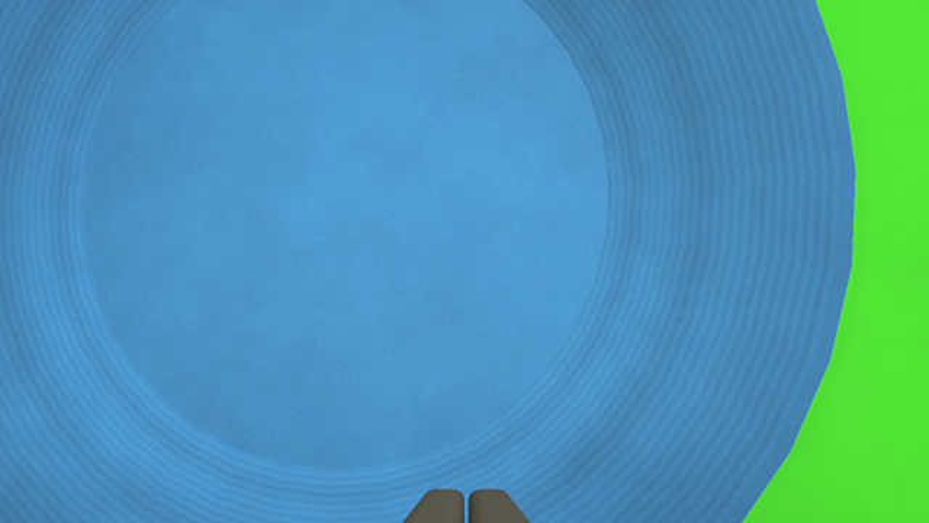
Lining up with the plate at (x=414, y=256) — what's the left/right and up/down move for the gripper (centimeters)? Format: JSON Positive means left and up.
=> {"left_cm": 1.4, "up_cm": 2.9}
Lining up with the spot at (x=674, y=375) — what's the left/right and up/down move for the gripper (centimeters)? Format: JSON Count left and up as positive.
=> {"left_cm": -5.2, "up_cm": 0.7}
Lining up with the spot at (x=218, y=193) — what's the left/right and up/down move for the gripper (centimeters)? Format: JSON Count left and up as positive.
=> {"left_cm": 7.2, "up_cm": 4.4}
